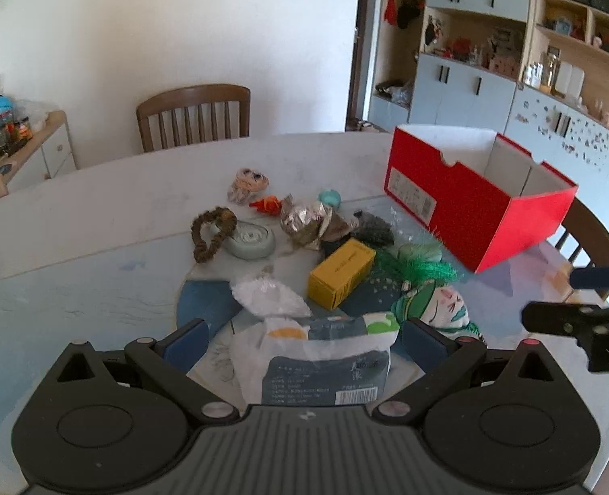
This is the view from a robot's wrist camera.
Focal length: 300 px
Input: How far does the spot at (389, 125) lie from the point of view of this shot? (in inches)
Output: 107.4 in
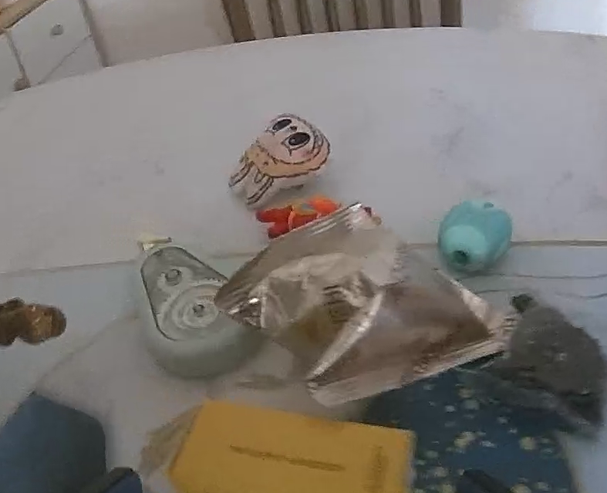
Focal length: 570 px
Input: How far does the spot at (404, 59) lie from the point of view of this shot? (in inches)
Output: 17.0 in
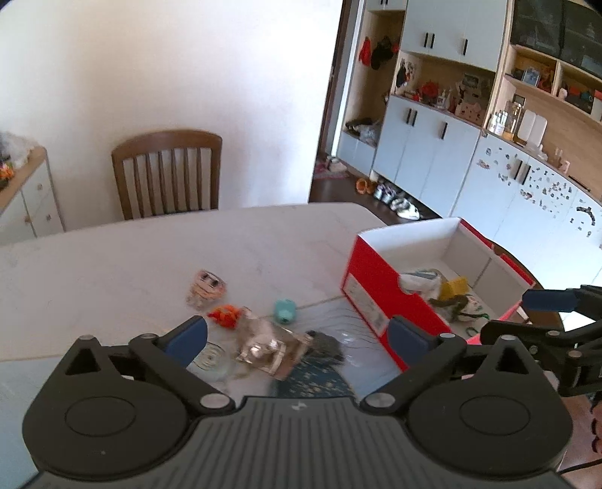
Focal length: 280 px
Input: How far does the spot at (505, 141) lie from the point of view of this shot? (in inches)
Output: 54.6 in
